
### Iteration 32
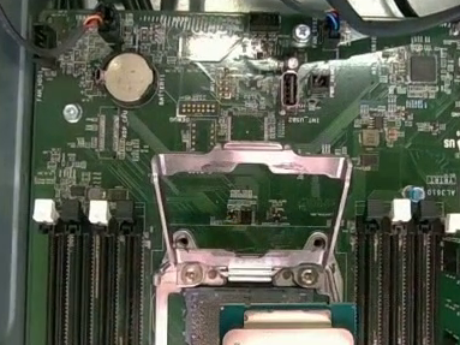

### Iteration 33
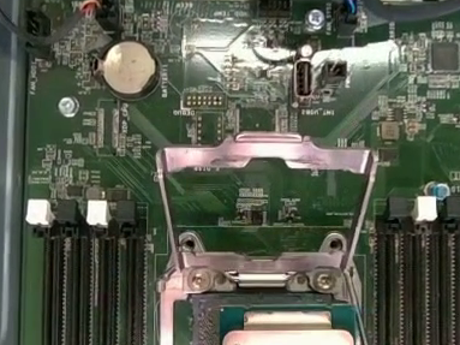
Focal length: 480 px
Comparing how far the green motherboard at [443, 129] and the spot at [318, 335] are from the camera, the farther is the green motherboard at [443, 129].
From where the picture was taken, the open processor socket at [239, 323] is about 15.3cm away.
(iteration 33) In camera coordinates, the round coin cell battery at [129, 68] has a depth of 18.1cm.
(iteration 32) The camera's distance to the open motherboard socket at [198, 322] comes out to 18.9cm.
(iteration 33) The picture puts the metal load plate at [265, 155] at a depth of 12.7cm.
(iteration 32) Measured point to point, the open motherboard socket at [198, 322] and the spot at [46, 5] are 14.9cm apart.
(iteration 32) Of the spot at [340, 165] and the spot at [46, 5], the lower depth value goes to the spot at [340, 165].
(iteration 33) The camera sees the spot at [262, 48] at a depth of 18.6cm.
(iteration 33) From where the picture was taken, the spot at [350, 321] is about 15.3cm away.
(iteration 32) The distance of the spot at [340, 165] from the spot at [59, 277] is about 12.2cm.
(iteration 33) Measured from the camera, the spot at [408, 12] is 17.3cm away.
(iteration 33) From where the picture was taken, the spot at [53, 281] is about 17.9cm away.
